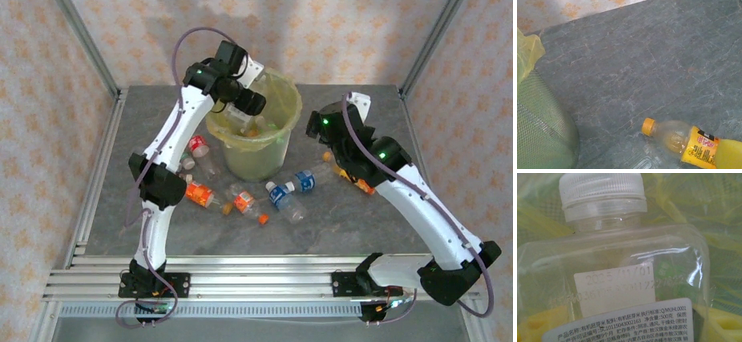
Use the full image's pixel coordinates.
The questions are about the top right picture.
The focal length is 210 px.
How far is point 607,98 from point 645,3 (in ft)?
1.011

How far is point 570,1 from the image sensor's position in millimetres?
548

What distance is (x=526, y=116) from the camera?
8.91 inches

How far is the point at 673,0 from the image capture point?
59.7 centimetres

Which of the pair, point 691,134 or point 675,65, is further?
point 675,65

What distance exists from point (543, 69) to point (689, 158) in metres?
0.396

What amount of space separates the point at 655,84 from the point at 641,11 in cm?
23.5

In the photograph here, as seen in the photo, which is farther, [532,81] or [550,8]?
[550,8]

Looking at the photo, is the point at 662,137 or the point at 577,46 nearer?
the point at 662,137

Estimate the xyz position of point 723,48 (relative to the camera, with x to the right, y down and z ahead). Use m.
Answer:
(0.220, -0.085, 0.504)

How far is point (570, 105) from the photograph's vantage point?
1.549ft

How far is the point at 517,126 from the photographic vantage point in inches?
8.21

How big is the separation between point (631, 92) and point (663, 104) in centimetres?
7.4

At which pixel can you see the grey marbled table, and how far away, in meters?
[663, 50], 0.518 meters

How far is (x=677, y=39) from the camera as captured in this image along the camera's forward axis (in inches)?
20.89

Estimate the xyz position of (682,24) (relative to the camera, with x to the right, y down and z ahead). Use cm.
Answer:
(13.7, -15.7, 55.1)

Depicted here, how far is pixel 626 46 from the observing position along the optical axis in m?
0.535

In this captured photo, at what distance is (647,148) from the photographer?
411mm
